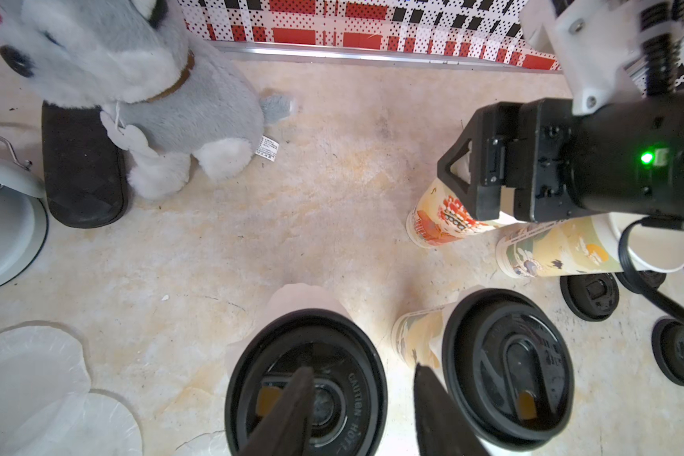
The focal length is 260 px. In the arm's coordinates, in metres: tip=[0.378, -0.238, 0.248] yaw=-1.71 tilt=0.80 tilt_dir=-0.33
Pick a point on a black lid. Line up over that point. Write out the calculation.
Black lid: at (356, 398)
Where the gripper would land: (343, 362)
Offset right in the image ≈ 0.007 m
Offset up in the image ≈ -0.017 m
Image right, in the arm's axes = (cos(yaw), sin(yaw)) = (cos(-1.71), sin(-1.71)) = (-0.139, -0.990)
Image up, in the arm's axes = (-sin(yaw), cos(yaw)) = (0.990, -0.139)
Move = offset right × image right + offset up × image up = 0.007 × (-0.139, -0.990) + (-0.017) × (0.990, -0.139) = (-0.018, -0.005) m
New position = tip + move = (0.378, -0.238) + (-0.018, -0.005) = (0.360, -0.243) m
Distance to move = √((-0.018)² + (-0.005)²) = 0.019 m
Lined up before moving (within 0.02 m)? 0.019 < 0.02, so yes
